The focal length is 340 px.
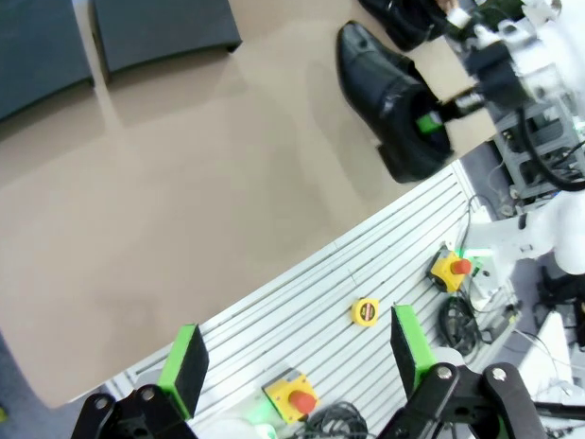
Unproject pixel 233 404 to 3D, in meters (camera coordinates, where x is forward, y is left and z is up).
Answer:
(0.570, 0.109, -0.342)

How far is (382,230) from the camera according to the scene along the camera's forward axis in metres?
0.78

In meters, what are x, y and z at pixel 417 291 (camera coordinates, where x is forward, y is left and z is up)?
(0.793, -0.305, -0.176)

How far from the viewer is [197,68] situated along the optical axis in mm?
521

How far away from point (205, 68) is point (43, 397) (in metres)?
0.56

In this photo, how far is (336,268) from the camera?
71.4 centimetres

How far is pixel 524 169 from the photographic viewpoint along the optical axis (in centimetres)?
232.4

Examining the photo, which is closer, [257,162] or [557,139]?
[257,162]

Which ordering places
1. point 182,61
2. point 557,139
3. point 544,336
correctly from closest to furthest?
point 182,61 < point 544,336 < point 557,139

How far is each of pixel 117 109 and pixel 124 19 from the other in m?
0.14

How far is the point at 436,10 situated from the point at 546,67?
21.93 inches

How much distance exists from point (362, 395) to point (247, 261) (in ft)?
1.42

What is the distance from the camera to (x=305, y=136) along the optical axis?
580mm

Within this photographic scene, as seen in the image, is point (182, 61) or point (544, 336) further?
point (544, 336)

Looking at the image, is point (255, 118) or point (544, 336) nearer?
point (255, 118)

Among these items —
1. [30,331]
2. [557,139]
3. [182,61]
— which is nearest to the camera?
[30,331]

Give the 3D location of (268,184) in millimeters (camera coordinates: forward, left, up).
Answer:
(534, 37, 55)

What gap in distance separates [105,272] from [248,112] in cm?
33.2

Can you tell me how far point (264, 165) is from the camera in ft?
1.76

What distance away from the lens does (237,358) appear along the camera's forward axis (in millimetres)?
594

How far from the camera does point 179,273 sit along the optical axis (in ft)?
1.48

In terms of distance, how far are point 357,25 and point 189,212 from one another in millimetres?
529

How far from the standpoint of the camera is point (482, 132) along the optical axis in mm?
826
